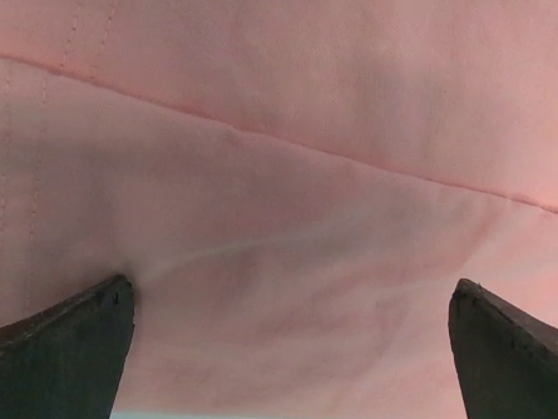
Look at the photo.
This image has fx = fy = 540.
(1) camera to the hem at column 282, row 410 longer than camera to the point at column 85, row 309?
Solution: yes
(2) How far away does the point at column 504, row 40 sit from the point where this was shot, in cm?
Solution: 15.6 cm
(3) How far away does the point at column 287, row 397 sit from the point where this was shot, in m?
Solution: 0.193 m
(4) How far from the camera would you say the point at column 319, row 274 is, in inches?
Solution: 6.8 in
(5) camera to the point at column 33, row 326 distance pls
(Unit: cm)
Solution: 10.6 cm
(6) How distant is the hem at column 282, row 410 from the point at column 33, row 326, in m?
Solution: 0.114 m
